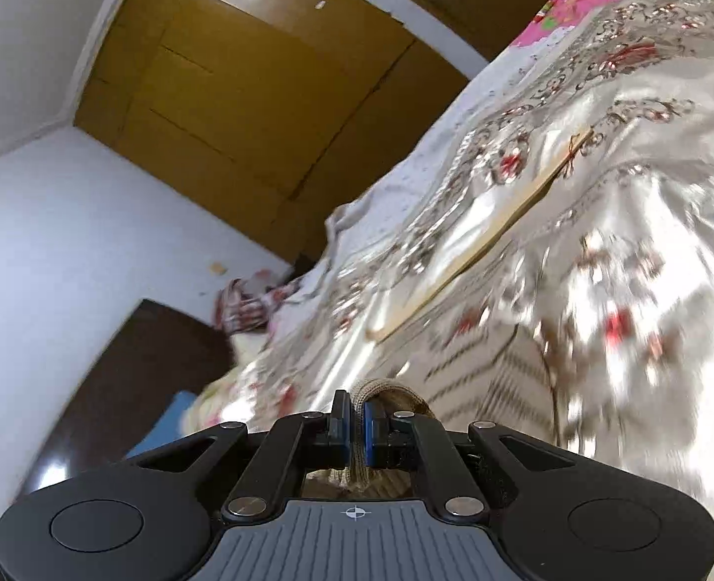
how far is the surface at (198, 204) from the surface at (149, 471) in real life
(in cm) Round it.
262

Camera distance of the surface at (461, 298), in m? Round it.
0.43

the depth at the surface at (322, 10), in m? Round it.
1.62

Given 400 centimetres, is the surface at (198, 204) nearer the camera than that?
yes

